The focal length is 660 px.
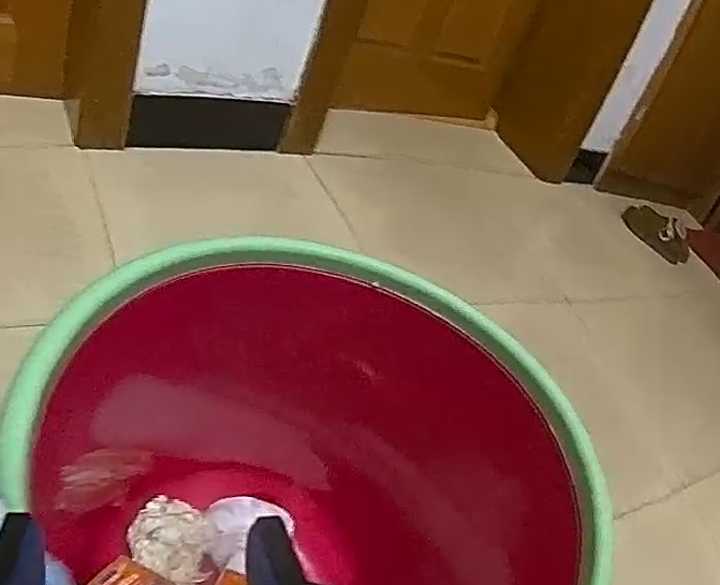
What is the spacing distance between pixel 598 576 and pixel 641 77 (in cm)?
194.7

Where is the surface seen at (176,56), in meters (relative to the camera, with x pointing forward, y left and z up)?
(1.183, 0.327, 0.461)

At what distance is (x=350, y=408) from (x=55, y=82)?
48.62 inches

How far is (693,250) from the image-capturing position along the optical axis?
6.907 feet

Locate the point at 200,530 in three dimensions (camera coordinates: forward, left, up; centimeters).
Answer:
(40.6, 10.1, -15.7)

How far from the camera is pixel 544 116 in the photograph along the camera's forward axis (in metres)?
1.903

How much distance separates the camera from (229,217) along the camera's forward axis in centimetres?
122.4

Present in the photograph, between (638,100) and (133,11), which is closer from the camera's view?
(133,11)

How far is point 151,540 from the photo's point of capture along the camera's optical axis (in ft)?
1.254

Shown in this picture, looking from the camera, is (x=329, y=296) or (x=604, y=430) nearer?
(x=329, y=296)

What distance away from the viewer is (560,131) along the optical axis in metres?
1.863

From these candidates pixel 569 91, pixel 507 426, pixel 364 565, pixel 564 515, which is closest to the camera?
pixel 564 515

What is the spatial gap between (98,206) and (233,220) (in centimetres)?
25.2

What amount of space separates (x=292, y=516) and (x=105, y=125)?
101.5 cm

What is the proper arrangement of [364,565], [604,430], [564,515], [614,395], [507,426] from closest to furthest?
1. [564,515]
2. [507,426]
3. [364,565]
4. [604,430]
5. [614,395]

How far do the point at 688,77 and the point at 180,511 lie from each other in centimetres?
208.5

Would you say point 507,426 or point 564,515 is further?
point 507,426

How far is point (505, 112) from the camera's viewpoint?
2.029m

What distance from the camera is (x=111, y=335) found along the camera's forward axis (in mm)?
250

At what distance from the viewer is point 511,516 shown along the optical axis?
300 millimetres

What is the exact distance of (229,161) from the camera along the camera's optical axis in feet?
4.469

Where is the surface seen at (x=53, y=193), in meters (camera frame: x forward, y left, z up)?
(1.093, 0.543, 0.189)

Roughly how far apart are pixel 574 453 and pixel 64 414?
21.7 cm
